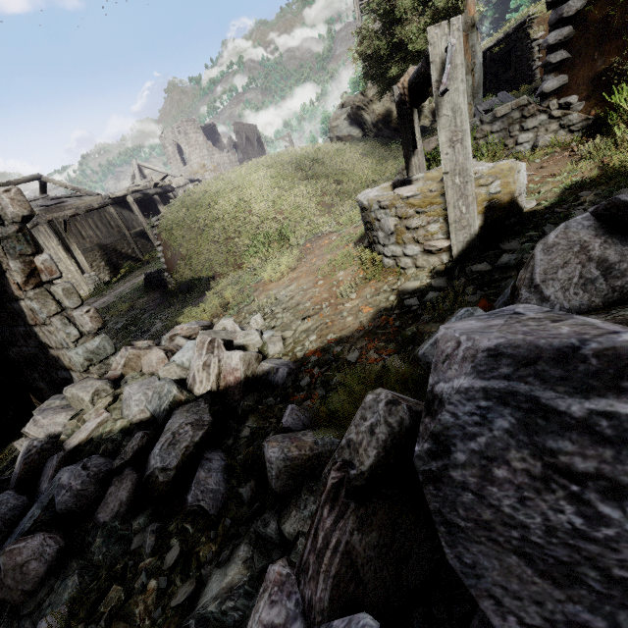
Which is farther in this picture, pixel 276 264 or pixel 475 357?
pixel 276 264

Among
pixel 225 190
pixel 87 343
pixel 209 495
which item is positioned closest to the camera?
pixel 209 495

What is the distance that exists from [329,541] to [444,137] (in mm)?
3361

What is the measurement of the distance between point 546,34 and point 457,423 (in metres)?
20.4

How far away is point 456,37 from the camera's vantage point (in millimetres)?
2689

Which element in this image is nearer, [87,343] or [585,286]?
[585,286]

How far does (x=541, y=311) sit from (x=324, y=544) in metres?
1.10

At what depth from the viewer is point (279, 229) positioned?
968cm

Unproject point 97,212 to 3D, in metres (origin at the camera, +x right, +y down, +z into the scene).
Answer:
(-15.65, -7.35, 22.72)

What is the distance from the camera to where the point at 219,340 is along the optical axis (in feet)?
11.4

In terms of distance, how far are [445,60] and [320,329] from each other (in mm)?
2764

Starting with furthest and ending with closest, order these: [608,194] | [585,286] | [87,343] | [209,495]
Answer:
[87,343], [608,194], [209,495], [585,286]

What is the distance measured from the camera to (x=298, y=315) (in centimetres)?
438

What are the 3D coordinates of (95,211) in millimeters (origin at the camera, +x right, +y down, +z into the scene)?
(-15721, -7383, 22609)

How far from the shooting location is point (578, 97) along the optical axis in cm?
473

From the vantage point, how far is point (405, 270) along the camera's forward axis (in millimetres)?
3812

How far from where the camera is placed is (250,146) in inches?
1832

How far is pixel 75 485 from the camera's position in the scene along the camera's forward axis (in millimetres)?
2662

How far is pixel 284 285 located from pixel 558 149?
15.8 feet

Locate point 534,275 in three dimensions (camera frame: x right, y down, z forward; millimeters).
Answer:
(1344, -236, 1915)

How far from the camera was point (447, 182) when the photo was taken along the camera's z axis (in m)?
3.17

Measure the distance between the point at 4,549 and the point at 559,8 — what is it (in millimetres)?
8708

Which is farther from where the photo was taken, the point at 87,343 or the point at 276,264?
the point at 276,264
